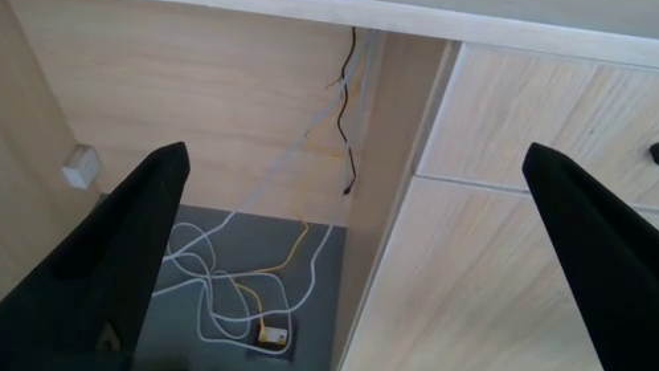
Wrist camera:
the surface at <465, 41> depth value (inches)	10.3
spatial distance the surface at <529, 5> to the surface at <443, 361> (inches)	22.3
viewer distance to the surface at <443, 361> (inches)	26.6
the surface at <510, 281> depth value (inches)	18.3
the surface at <204, 263> distance from lens (inches)	46.2
relative depth the surface at <213, 347> wrt the surface at <529, 5> (inches)	31.6
the surface at <189, 245> z-depth (inches)	47.2
the surface at <189, 245> to the surface at <204, 263> dist (inches)	2.7
